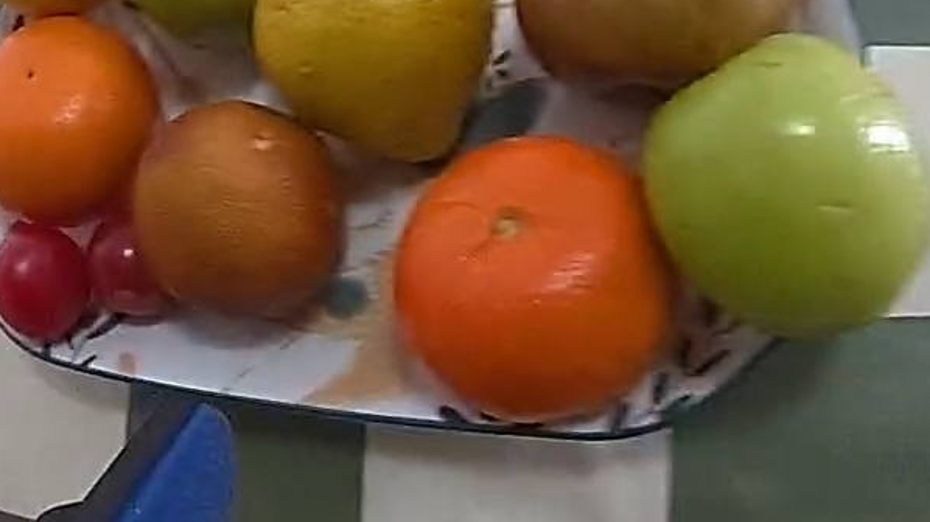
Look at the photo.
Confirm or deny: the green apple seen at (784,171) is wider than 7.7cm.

nope

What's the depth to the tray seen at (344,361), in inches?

Somewhere near 9.1in.

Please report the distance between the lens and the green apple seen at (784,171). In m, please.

Approximately 0.174m.

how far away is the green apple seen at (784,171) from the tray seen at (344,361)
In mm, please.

Just about 124mm.

